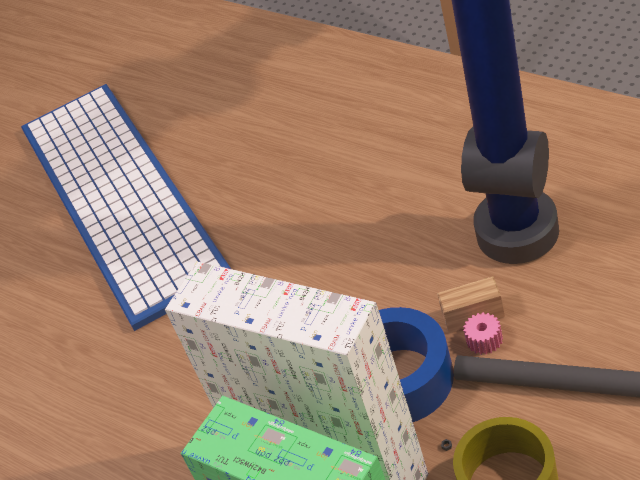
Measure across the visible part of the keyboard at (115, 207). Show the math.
True span ≈ 12.8 cm
Edge pixels: (78, 228), (169, 178)
Span in the image = √((169 − 78)² + (228 − 178)²) = 104 px
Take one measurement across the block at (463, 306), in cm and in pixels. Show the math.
True span ≈ 6.3 cm
Edge pixels: (442, 313), (500, 295)
Span in the image = √((500 − 442)² + (313 − 295)²) = 61 px
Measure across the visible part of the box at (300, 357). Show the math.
True span ≈ 22.7 cm
Edge pixels: (170, 303), (405, 401)
Span in the image = √((405 − 170)² + (401 − 303)²) = 255 px
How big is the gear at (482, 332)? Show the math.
True span ≈ 4.0 cm
Edge pixels: (479, 314), (486, 352)
Span in the image = √((486 − 479)² + (352 − 314)²) = 39 px
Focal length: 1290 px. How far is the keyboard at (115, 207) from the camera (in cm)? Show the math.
Depth = focal length × true span ÷ span in the image = 1290 × 12.8 ÷ 104 = 158.8 cm
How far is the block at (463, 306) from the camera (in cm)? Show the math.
Depth = focal length × true span ÷ span in the image = 1290 × 6.3 ÷ 61 = 133.2 cm
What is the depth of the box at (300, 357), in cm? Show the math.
Depth = focal length × true span ÷ span in the image = 1290 × 22.7 ÷ 255 = 114.8 cm
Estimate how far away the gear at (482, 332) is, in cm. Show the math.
Depth = focal length × true span ÷ span in the image = 1290 × 4.0 ÷ 39 = 132.3 cm
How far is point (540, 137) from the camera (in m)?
1.32
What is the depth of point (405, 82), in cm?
164.5
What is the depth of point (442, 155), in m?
1.54
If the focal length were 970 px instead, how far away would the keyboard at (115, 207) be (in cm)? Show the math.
Depth = focal length × true span ÷ span in the image = 970 × 12.8 ÷ 104 = 119.4 cm
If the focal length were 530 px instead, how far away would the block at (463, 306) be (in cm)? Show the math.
Depth = focal length × true span ÷ span in the image = 530 × 6.3 ÷ 61 = 54.7 cm
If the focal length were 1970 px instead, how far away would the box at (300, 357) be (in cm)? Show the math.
Depth = focal length × true span ÷ span in the image = 1970 × 22.7 ÷ 255 = 175.4 cm
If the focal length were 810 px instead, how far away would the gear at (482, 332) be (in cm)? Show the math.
Depth = focal length × true span ÷ span in the image = 810 × 4.0 ÷ 39 = 83.1 cm
